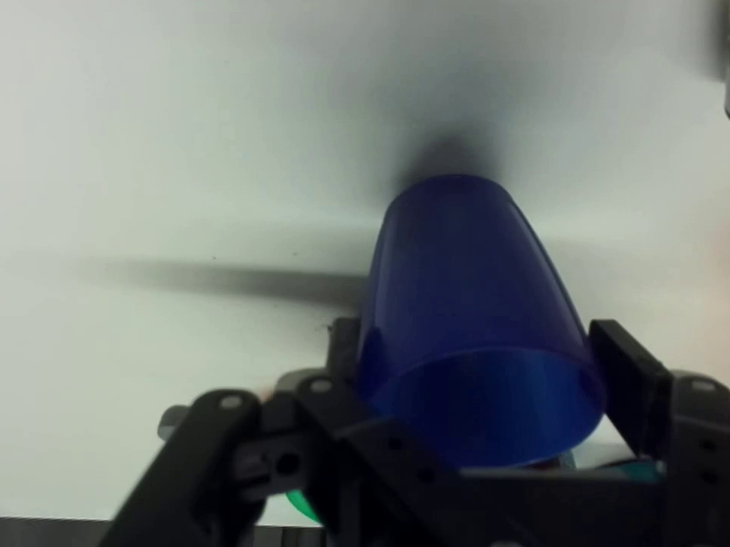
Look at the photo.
1. Could you figure out which of the spot at pixel x=628, y=422 and the spot at pixel x=626, y=169 is farther away?
spot at pixel x=626, y=169
2. Which one is more distant from the lens: the spot at pixel x=607, y=105 or the blue cup at x=463, y=267?
spot at pixel x=607, y=105
3. Give the 3D distance separating the spot at pixel x=626, y=169 and the spot at pixel x=459, y=456. Answer in metres. Number only.
0.12
4. Give me the range from the camera to the spot at pixel x=388, y=326. Answer in metres. Number only.
0.14
5. From this vantage point, how far off is the spot at pixel x=505, y=52, in metres? Number only.
0.17
6. How much distance separates the camera from the spot at pixel x=459, y=456, in metres? Number only.
0.17
